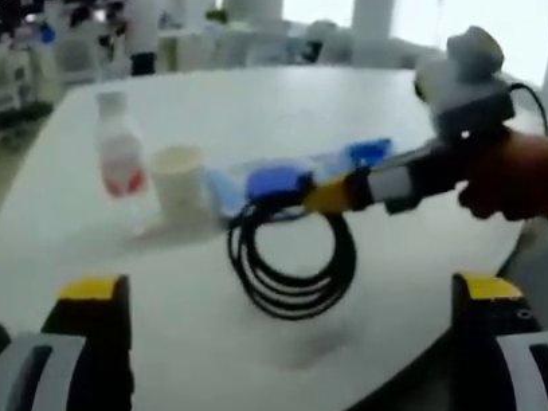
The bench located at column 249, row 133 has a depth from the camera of 22.9 inches.
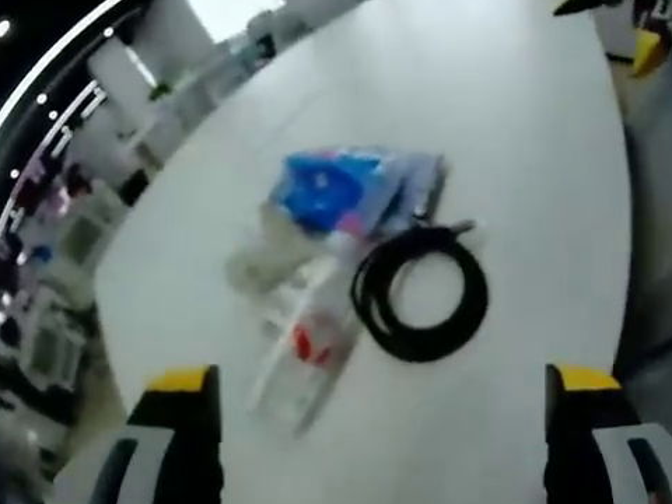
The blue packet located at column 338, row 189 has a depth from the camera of 12.0 inches.
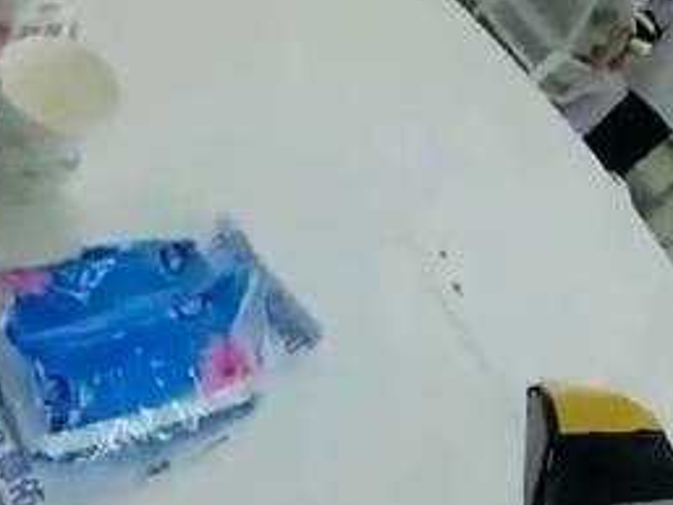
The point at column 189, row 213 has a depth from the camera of 14.5 inches.
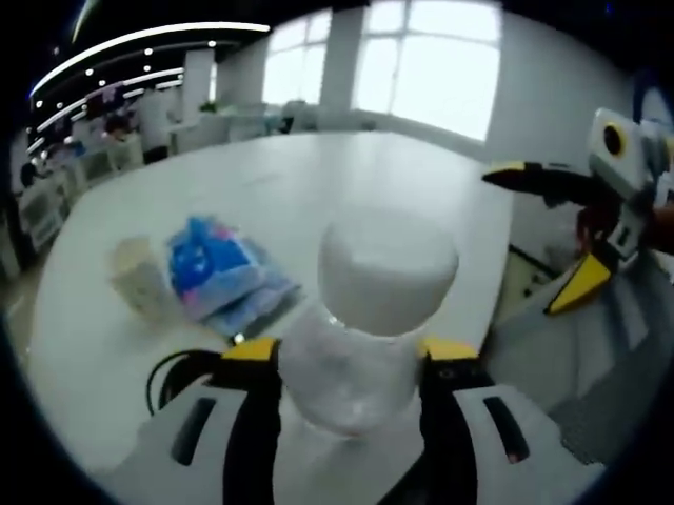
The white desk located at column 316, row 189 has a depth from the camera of 20.1 inches.
